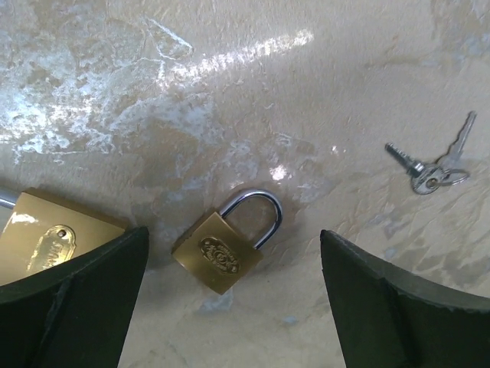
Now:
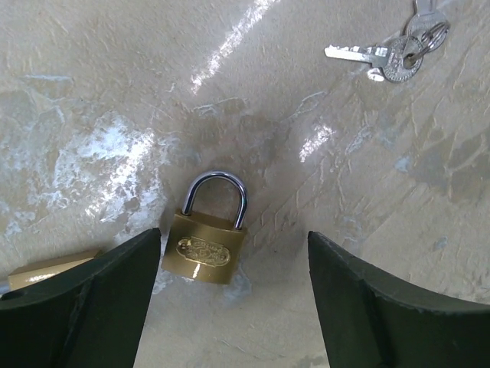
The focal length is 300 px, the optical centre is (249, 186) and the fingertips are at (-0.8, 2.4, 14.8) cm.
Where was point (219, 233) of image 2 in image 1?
[243, 246]
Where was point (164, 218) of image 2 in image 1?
[194, 209]
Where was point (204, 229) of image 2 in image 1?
[233, 237]
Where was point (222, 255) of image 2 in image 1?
[234, 267]
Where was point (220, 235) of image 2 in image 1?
[242, 248]
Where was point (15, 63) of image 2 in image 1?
[151, 4]
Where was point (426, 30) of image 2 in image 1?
[448, 168]
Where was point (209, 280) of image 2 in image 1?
[209, 284]
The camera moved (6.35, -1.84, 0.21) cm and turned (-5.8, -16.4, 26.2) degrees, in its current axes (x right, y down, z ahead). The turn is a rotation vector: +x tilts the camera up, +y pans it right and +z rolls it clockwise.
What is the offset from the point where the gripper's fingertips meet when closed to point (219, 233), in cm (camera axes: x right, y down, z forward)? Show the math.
Same point in image 1: (243, 246)
Lens distortion: small
With the camera's turn undone = (243, 246) rotated by (5.8, 16.4, -26.2) degrees = (349, 194)
Parallax in x = 349 - 219 = 130 px
Pixels from centre = 349 - 249 = 100 px
Depth = (focal length * move right - pixels from centre * move ahead) / parallax = (300 * 6.35 - 100 * 0.21) / 130 = (1905 - 21) / 130 = 1884 / 130 = 14.5 cm
Right of the camera = (x - centre x) * depth / focal length = (219 - 249) * 14.5 / 300 = -1.4 cm
Down from the camera = (y - centre y) * depth / focal length = (233 - 186) * 14.5 / 300 = 2.3 cm
Offset = (right, down, depth) - fingertips = (-1.4, 2.3, 14.5) - (-0.8, 2.4, 14.8) = (-0.6, -0.1, -0.3) cm
Would the fingertips close on that exact spot? yes
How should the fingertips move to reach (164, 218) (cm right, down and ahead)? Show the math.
Same point in image 1: (194, 209)
Lens distortion: small
With the camera's turn undone = (194, 209) rotated by (5.8, 16.4, -26.2) degrees = (287, 182)
Parallax in x = 287 - 164 = 123 px
Pixels from centre = 287 - 249 = 38 px
Depth = (focal length * move right - pixels from centre * move ahead) / parallax = (300 * 6.35 - 38 * 0.21) / 123 = (1905 - 7.98) / 123 = 1897.02 / 123 = 15.4 cm
Right of the camera = (x - centre x) * depth / focal length = (164 - 249) * 15.4 / 300 = -4.4 cm
Down from the camera = (y - centre y) * depth / focal length = (218 - 186) * 15.4 / 300 = 1.6 cm
Offset = (right, down, depth) - fingertips = (-4.4, 1.6, 15.4) - (-0.8, 2.4, 14.8) = (-3.6, -0.8, 0.6) cm
Would the fingertips close on that exact spot? maybe
